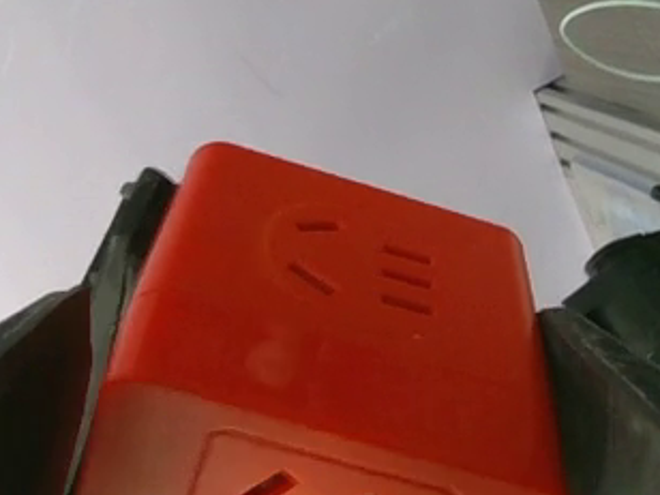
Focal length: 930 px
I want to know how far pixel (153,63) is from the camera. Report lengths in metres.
0.733 metres.
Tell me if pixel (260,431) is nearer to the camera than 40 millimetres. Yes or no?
No.
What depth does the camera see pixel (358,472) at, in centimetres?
11.1 centimetres.
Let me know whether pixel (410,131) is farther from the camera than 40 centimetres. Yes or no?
Yes.
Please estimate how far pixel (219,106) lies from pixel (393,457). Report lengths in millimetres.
671 millimetres.
